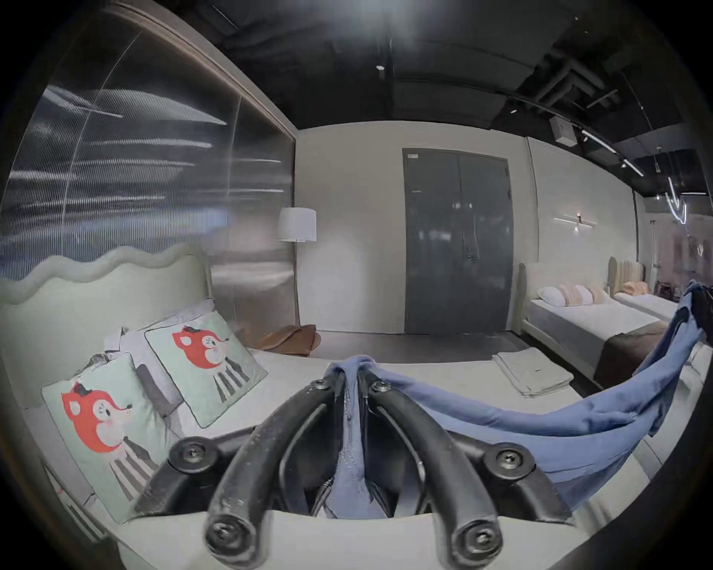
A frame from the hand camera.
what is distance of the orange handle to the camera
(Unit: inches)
I can't answer that: there isn't an orange handle in the photo.

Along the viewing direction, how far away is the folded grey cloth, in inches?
About 26.8 in.

